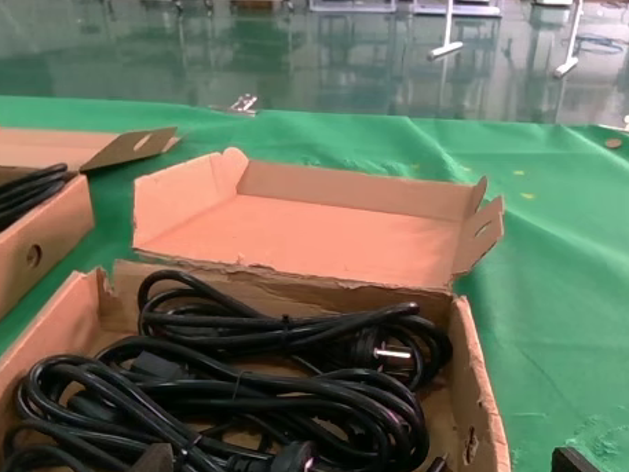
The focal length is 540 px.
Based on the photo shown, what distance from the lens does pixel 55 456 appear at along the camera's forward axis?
269 millimetres

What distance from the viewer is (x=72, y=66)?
11.096ft

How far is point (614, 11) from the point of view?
4.324 metres

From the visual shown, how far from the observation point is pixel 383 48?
11.728 ft

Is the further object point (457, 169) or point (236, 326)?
point (457, 169)

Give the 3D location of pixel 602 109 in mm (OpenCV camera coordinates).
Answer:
(1478, -651, 2680)

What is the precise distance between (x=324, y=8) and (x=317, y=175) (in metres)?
4.258

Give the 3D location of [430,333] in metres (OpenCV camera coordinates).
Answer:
(0.068, 0.058, 0.314)

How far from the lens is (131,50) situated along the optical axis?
3.660 metres

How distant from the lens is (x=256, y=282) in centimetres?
36.2

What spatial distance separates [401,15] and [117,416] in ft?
14.554

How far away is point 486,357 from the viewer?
344mm

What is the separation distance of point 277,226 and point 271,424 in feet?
0.697

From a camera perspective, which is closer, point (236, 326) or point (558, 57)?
point (236, 326)

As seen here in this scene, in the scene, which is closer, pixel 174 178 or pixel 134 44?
pixel 174 178

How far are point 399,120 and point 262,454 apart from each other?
1.691ft

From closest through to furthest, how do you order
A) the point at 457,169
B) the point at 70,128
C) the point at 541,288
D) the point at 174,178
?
the point at 541,288 → the point at 174,178 → the point at 457,169 → the point at 70,128

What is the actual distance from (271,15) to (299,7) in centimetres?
31.8

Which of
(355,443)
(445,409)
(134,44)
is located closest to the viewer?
(355,443)

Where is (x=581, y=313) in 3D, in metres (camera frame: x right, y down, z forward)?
(0.192, 0.055, 0.375)

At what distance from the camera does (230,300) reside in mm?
350

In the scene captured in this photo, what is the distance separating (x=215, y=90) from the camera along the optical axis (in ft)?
9.811

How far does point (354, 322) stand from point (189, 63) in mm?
3374
